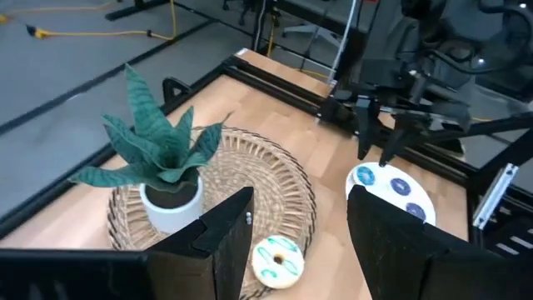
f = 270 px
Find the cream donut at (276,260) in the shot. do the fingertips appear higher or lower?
higher
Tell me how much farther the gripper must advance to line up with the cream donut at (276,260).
0.25 m
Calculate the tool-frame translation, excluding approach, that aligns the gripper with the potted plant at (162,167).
0.15 m left and 0.08 m down
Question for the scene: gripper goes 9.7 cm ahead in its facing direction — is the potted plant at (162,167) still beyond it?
yes
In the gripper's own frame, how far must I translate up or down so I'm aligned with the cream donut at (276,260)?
0.26 m down
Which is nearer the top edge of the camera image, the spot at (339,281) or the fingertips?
the fingertips
